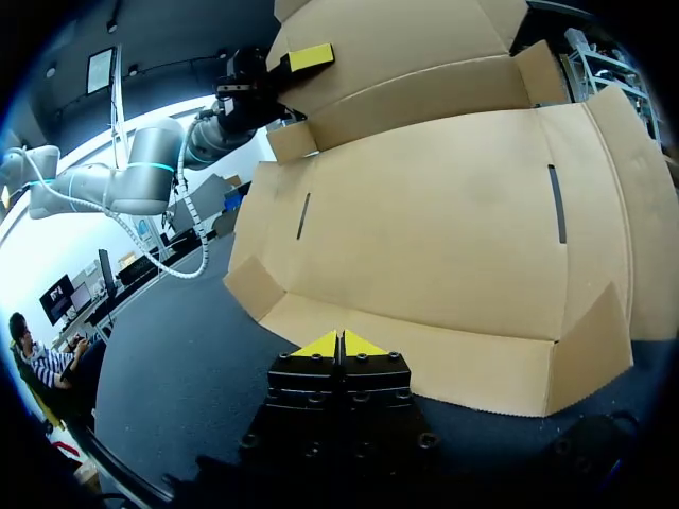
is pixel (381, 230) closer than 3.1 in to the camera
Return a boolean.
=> false
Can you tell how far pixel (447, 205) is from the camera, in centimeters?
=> 11.3 cm
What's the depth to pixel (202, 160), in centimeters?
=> 31.3 cm
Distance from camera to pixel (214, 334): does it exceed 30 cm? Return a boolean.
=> false
